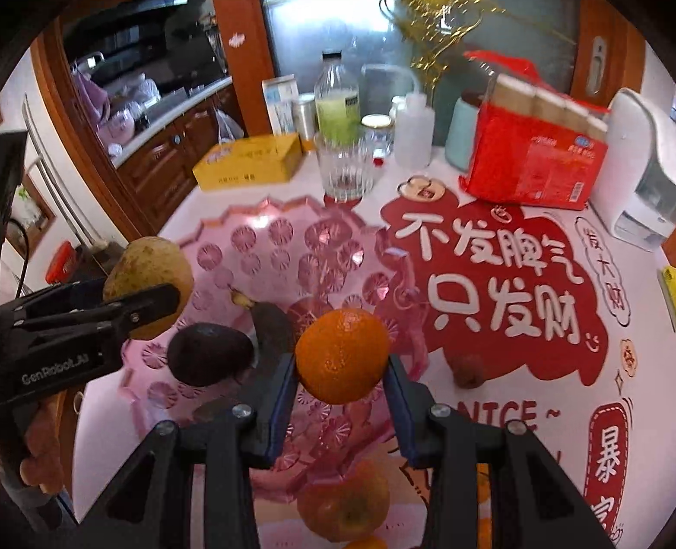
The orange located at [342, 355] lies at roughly 0.10 m from the camera.
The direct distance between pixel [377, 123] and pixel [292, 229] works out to 0.27 m.
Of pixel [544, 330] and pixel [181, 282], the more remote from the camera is pixel [544, 330].
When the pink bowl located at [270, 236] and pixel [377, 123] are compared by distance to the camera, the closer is the pink bowl located at [270, 236].
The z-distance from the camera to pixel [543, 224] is 0.32 m.
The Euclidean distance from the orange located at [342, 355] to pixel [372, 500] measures 0.11 m.
